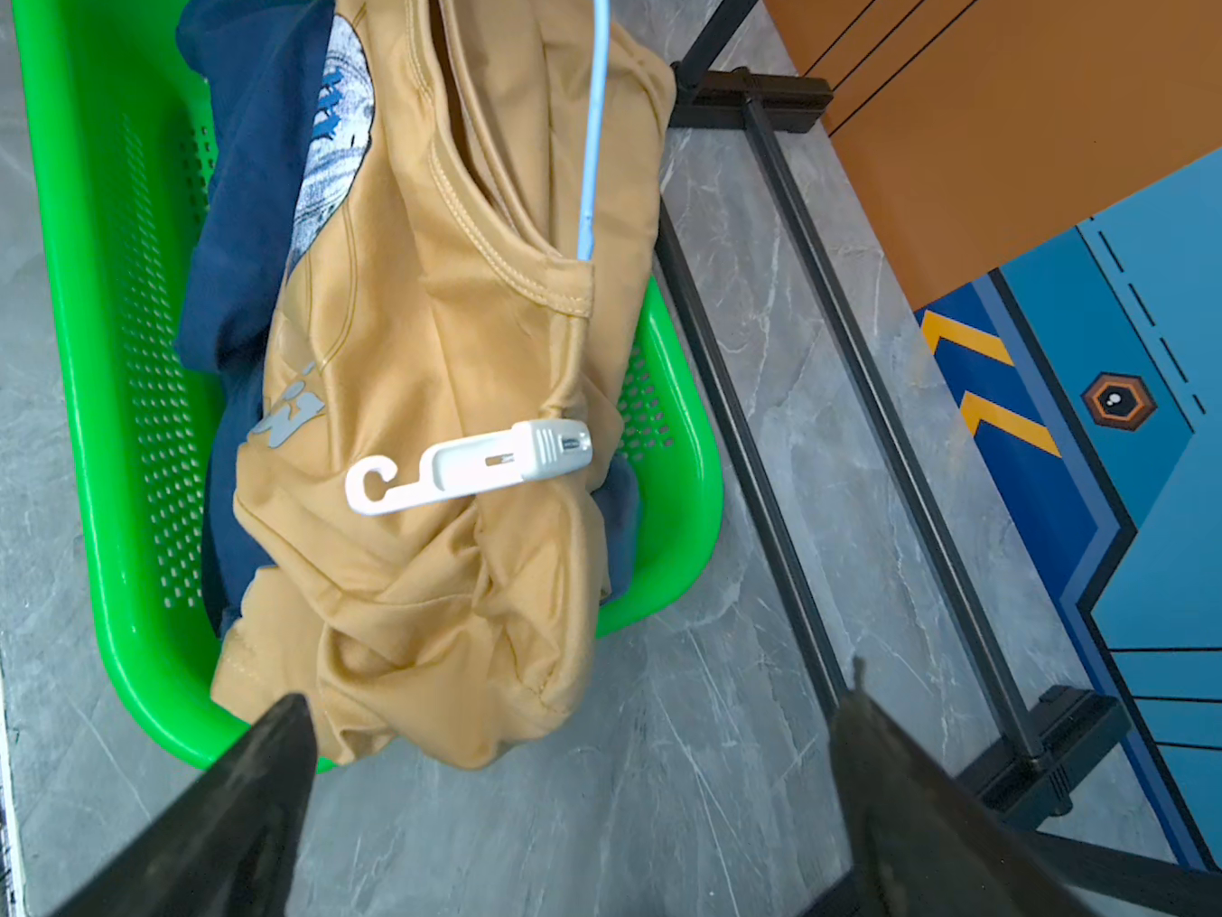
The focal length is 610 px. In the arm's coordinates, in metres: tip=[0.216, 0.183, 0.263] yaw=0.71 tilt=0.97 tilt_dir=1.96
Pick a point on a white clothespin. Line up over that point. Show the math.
White clothespin: at (535, 449)
Where the gripper would land: (418, 700)
Gap right in the image ≈ 0.008 m
Gap up in the image ≈ 0.057 m
Image right, in the arm's axes = (cos(yaw), sin(yaw)) = (cos(0.71), sin(0.71)) = (0.758, 0.652)
Image up, in the arm's axes = (-sin(yaw), cos(yaw)) = (-0.652, 0.758)
Move = gap right · image right + gap up · image up = 0.008 · (0.758, 0.652) + 0.057 · (-0.652, 0.758) = (-0.031, 0.048) m
New position = tip + move = (0.216, 0.183) + (-0.031, 0.048) = (0.185, 0.231) m
Length of the move = √((-0.031)² + 0.048²) = 0.057 m
Lined up to begin with (within 0.02 m)? 0.057 ≥ 0.02, so no
